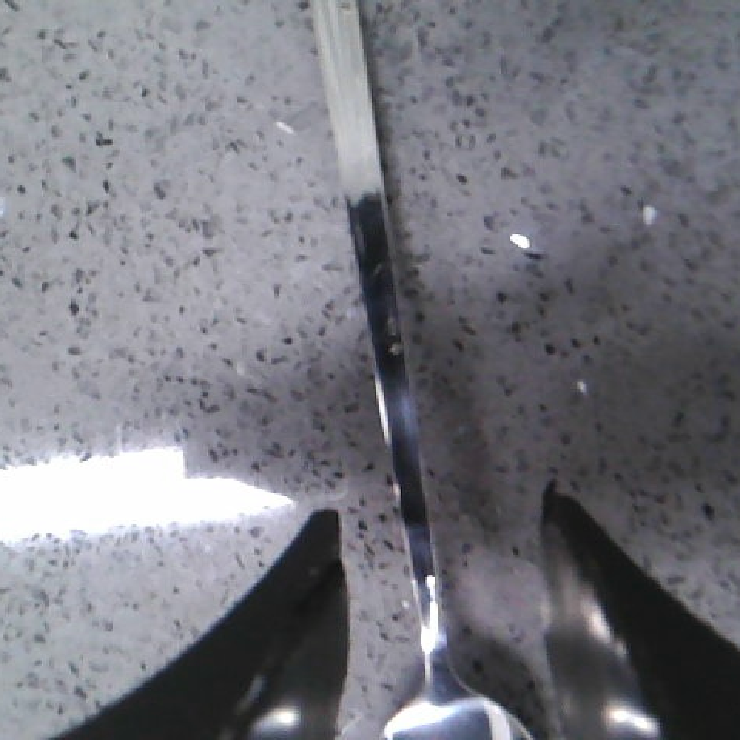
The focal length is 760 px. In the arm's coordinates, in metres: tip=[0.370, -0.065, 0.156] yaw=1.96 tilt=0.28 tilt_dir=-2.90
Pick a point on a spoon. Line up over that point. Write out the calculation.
Spoon: pixel (446, 709)
Where the gripper would land: (438, 490)
Error right in the picture ≈ 0.001 m
Error up in the picture ≈ -0.048 m
Picture right, in the arm's axes = (cos(yaw), sin(yaw)) = (cos(1.96), sin(1.96)) = (-0.379, 0.925)
Picture up, in the arm's axes = (-sin(yaw), cos(yaw)) = (-0.925, -0.379)
Move = error right × picture right + error up × picture up = 0.001 × (-0.379, 0.925) + (-0.048) × (-0.925, -0.379) = (0.044, 0.019) m
Target = tip + move = (0.370, -0.065) + (0.044, 0.019) = (0.414, -0.046) m
Length of the move = √(0.044² + 0.019²) = 0.048 m
Lined up to begin with (within 0.02 m)? 0.048 ≥ 0.02, so no
